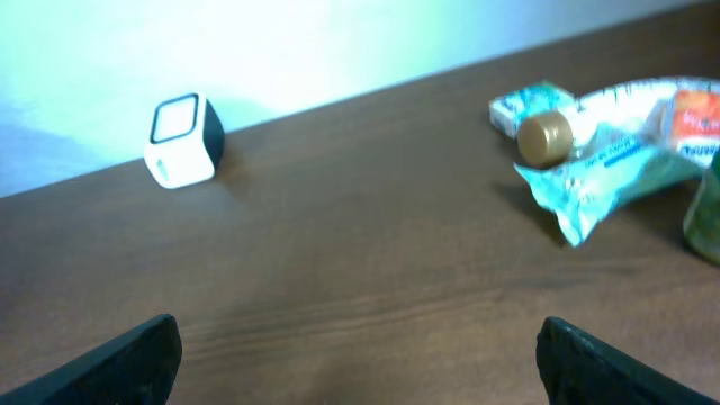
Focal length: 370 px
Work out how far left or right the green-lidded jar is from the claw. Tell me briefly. Estimate: 24 cm to the right.
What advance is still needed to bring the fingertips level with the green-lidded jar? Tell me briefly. Estimated 15 cm.
